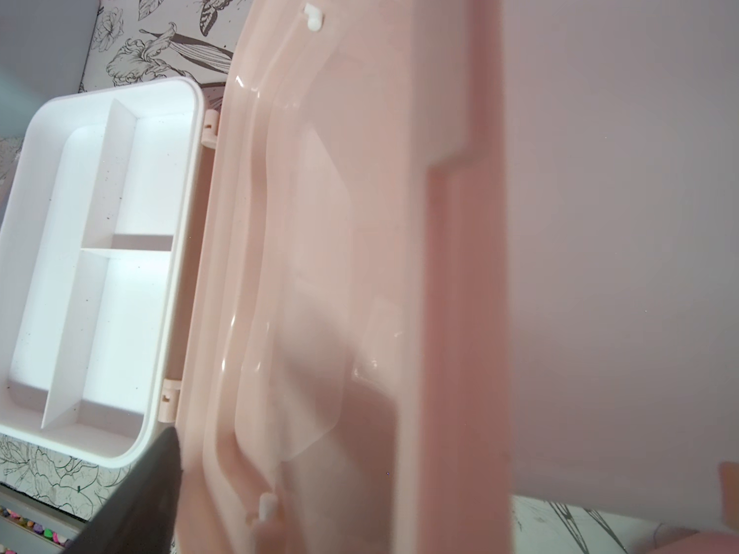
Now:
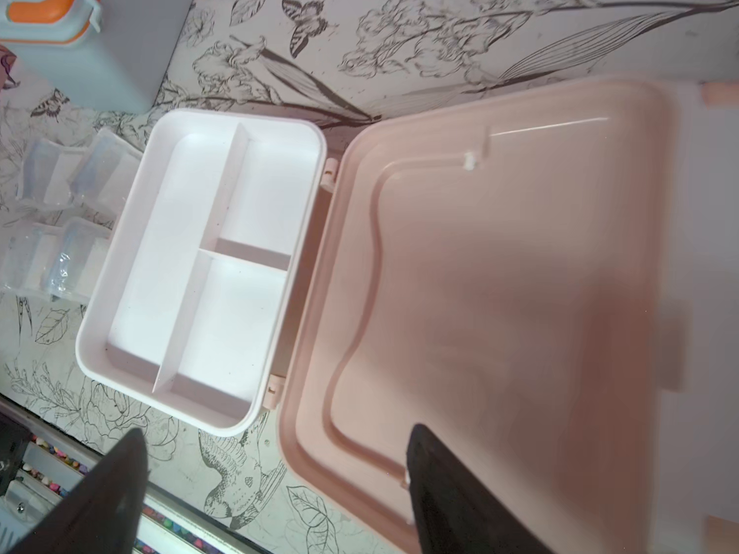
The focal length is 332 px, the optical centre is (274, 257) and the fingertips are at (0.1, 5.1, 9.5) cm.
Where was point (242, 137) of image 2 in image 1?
[123, 115]
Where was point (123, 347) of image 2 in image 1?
[25, 381]
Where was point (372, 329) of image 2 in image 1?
[266, 298]
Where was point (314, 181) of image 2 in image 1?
[193, 140]
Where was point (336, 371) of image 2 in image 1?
[232, 360]
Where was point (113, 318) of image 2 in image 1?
[13, 350]
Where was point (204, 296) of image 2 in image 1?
[103, 303]
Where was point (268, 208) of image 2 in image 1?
[159, 187]
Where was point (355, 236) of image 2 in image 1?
[242, 190]
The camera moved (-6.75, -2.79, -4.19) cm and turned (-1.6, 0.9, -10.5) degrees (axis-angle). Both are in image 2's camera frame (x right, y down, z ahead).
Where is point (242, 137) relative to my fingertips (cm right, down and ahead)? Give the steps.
In image 1: (123, 115)
Lens distortion: small
Corrected for the turn = (123, 115) rotated by (1.6, -0.9, 10.5) degrees = (145, 77)
Parallax in x = 145 - 242 = -97 px
Pixels from centre = 145 - 274 = -129 px
Depth = (focal length · move right - pixels from centre · move ahead) / parallax = (332 · (-6.75) - (-129) · (-4.19)) / (-97) = (-2241 - 540.51) / (-97) = -2781.51 / (-97) = 28.7 cm
Right of the camera ≈ -2.8 cm
Down from the camera ≈ -9.7 cm
From the fingertips = (right, down, depth) - fingertips = (-2.8, -9.7, 28.7) - (0.1, 5.1, 9.5) = (-2.9, -14.8, 19.2) cm
Is that point where the fingertips would close? no
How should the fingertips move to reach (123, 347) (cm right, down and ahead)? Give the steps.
In image 1: (25, 381)
Lens distortion: small
Corrected for the turn = (25, 381) rotated by (1.6, -0.9, 10.5) degrees = (1, 324)
Parallax in x = 1 - 123 = -122 px
Pixels from centre = 1 - 274 = -273 px
Depth = (focal length · move right - pixels from centre · move ahead) / parallax = (332 · (-6.75) - (-273) · (-4.19)) / (-122) = (-2241 - 1143.87) / (-122) = -3384.87 / (-122) = 27.7 cm
Right of the camera ≈ -12.6 cm
Down from the camera ≈ 6.9 cm
From the fingertips = (right, down, depth) - fingertips = (-12.6, 6.9, 27.7) - (0.1, 5.1, 9.5) = (-12.7, 1.8, 18.2) cm
Is that point where the fingertips would close? no
